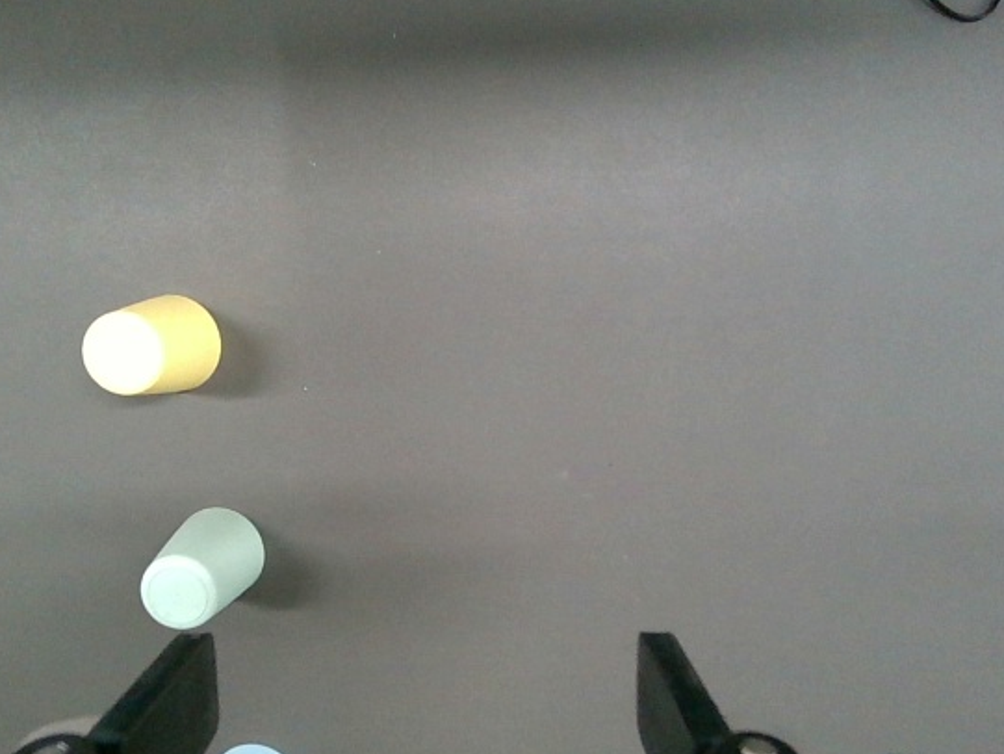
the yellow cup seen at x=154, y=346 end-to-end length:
102 mm
